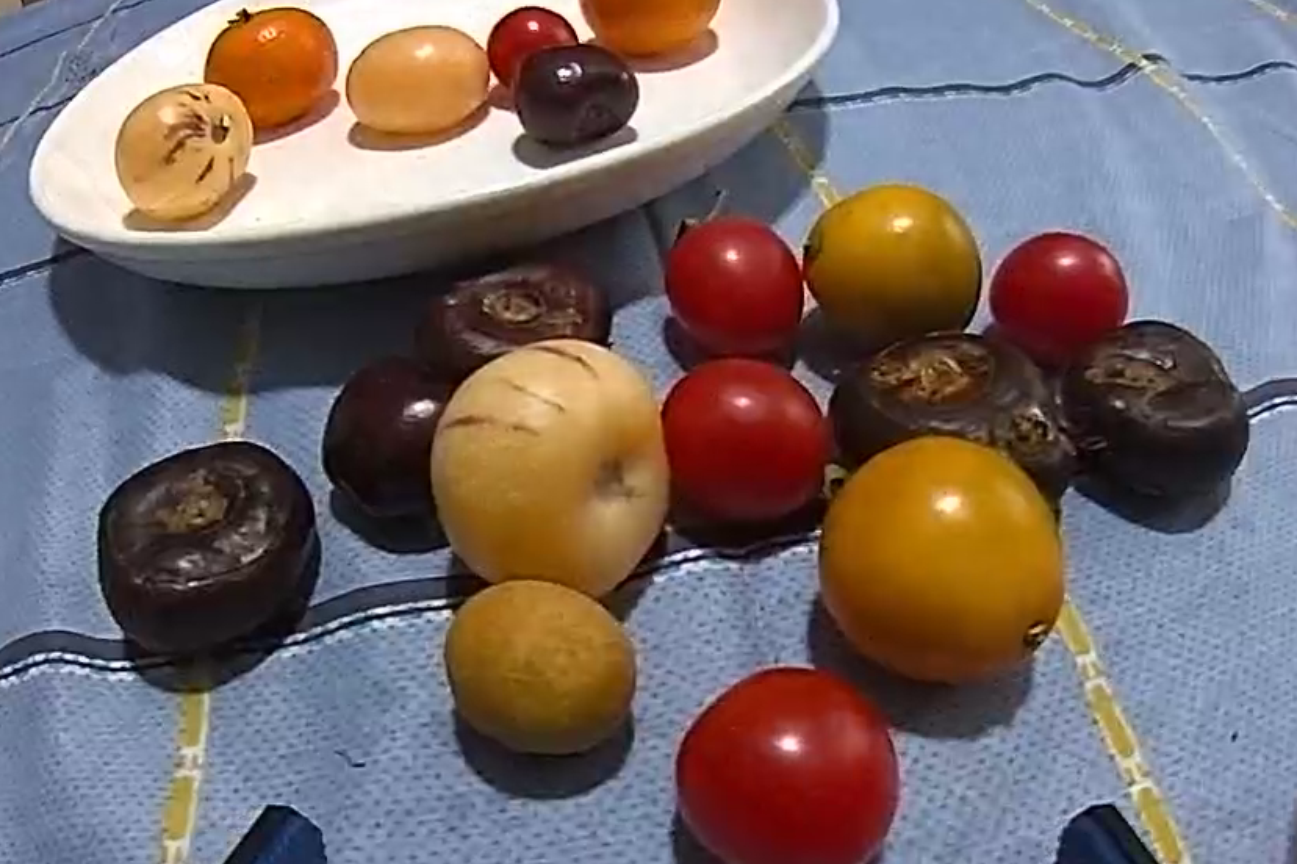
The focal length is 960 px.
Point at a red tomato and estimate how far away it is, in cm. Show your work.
Position in the image: (784, 774)
Opposite edges: (676, 777), (898, 777)
Apparent span = 898 - 676 = 222 px
Physical span ≈ 3.0 cm
Depth = focal length × physical span / apparent span = 960 × 3.0 / 222 = 13.0 cm
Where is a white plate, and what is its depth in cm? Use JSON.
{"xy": [368, 216], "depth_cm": 18.0}
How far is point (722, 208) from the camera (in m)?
0.245
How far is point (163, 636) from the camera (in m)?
0.151
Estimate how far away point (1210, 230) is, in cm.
24.1
